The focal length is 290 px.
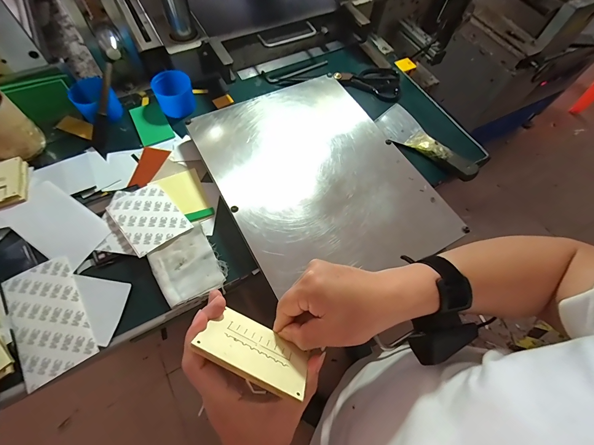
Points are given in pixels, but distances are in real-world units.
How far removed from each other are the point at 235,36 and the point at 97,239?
0.431 m

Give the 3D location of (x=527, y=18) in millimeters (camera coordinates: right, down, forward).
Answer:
(939, -829, 1184)

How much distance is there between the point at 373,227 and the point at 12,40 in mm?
592

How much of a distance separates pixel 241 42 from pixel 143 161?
0.299m

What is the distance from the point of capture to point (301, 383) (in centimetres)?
24.8

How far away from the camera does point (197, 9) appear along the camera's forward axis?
587 mm

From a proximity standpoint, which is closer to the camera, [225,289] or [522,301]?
[522,301]

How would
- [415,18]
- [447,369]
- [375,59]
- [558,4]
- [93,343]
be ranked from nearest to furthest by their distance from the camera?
[447,369] < [93,343] < [375,59] < [415,18] < [558,4]

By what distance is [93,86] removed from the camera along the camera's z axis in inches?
20.29

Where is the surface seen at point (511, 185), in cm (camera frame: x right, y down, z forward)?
(119.5, -20.5, 162.6)

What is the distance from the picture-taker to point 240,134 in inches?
18.57

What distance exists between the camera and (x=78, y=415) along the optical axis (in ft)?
3.426

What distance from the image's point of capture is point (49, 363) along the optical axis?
0.342 m

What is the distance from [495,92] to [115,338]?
5.432 ft

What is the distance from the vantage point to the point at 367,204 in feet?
1.419

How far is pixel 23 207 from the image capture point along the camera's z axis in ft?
1.389

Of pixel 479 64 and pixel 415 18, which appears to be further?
pixel 479 64

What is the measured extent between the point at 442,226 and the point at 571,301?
0.179 metres

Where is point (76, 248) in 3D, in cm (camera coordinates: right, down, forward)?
(-30.4, 3.5, 40.2)

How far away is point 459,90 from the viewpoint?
4.692 ft

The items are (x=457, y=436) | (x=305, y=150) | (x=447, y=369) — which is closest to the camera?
(x=457, y=436)

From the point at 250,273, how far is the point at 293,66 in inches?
17.87
